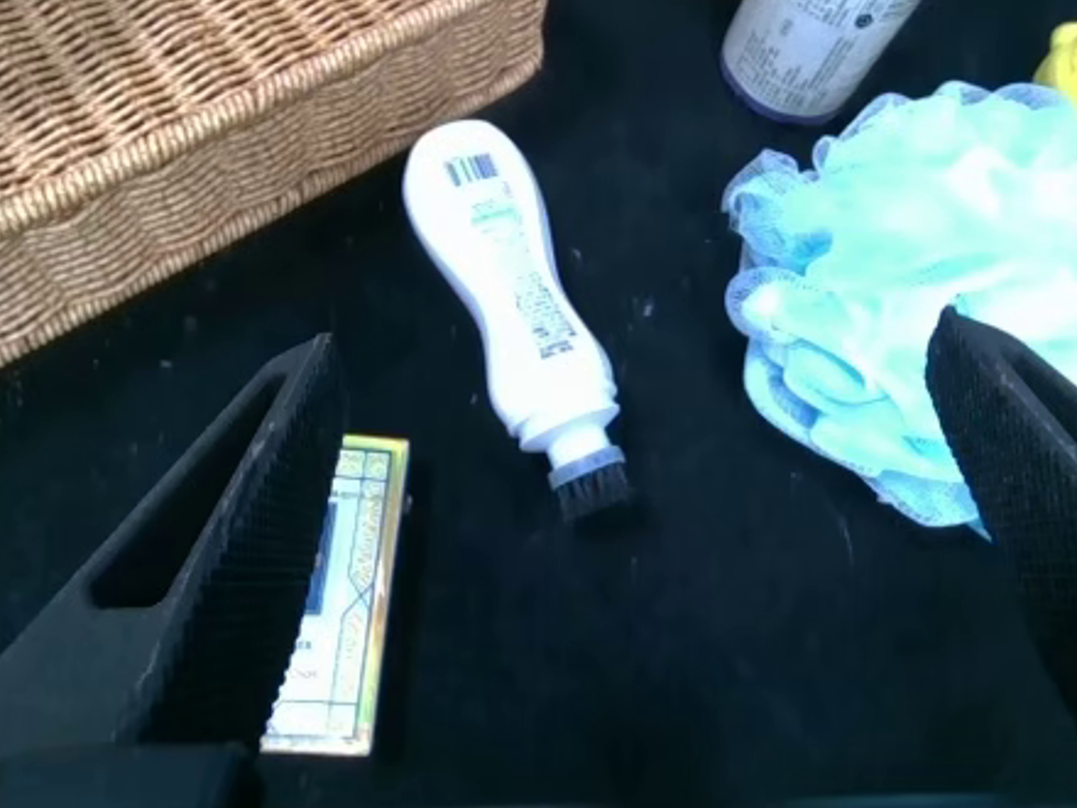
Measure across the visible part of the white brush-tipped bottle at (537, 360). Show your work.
Physical span ≈ 14.6 cm
Edges: (443, 128), (597, 507)
Span in the image = √((597 - 443)² + (507 - 128)²) = 409 px
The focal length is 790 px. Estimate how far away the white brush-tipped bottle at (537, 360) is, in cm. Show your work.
Depth = focal length · physical span / span in the image = 790 · 14.6 / 409 = 28.2 cm
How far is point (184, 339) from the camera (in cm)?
28.1
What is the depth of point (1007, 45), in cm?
40.1
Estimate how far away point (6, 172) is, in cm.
27.7
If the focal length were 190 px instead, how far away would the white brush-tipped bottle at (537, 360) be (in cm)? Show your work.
Depth = focal length · physical span / span in the image = 190 · 14.6 / 409 = 6.8 cm
